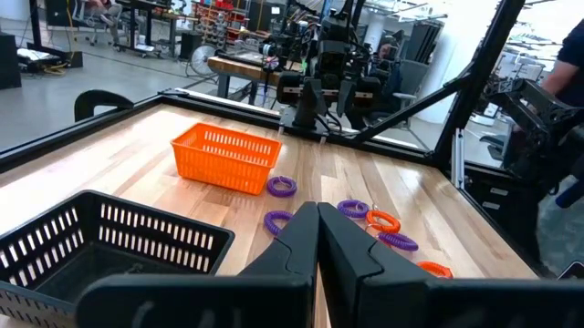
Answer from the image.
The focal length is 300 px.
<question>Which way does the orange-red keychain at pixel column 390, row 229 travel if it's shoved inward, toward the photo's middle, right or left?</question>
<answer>left</answer>
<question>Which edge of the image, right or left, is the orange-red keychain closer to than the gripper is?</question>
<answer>right</answer>
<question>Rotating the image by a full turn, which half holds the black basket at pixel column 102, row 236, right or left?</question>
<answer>left</answer>
